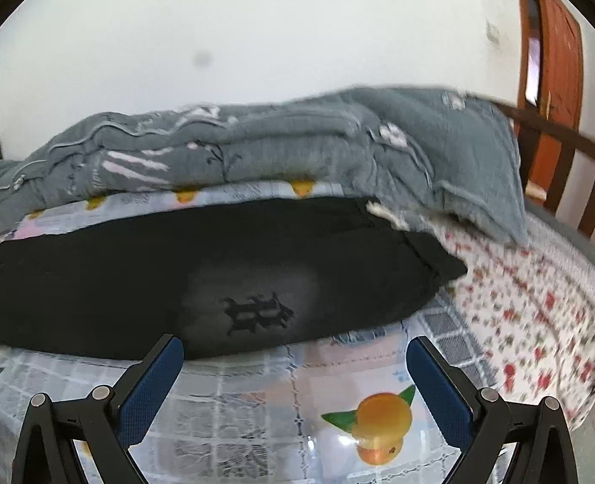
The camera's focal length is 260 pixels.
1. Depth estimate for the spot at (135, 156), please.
The camera sees the spot at (135, 156) at a depth of 0.468 m.
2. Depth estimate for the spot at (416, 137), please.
The camera sees the spot at (416, 137) at a depth of 0.520 m.
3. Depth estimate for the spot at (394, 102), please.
The camera sees the spot at (394, 102) at a depth of 0.567 m.
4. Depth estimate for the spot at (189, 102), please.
The camera sees the spot at (189, 102) at a depth of 0.687 m.
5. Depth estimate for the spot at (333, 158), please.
The camera sees the spot at (333, 158) at a depth of 0.508 m.
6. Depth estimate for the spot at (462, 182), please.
The camera sees the spot at (462, 182) at a depth of 0.423 m.
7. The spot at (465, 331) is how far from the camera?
By my estimate, the spot at (465, 331) is 0.241 m from the camera.
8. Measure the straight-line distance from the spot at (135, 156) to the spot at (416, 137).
The 3D distance between the spot at (135, 156) and the spot at (416, 137) comes to 0.619 m.
